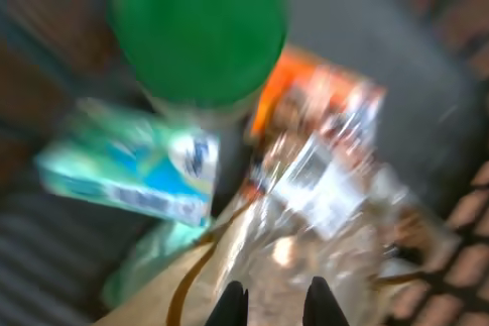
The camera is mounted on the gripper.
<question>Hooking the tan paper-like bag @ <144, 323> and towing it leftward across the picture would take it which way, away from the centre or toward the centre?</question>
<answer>away from the centre</answer>
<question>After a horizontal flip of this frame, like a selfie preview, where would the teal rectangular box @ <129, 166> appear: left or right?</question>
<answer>right</answer>
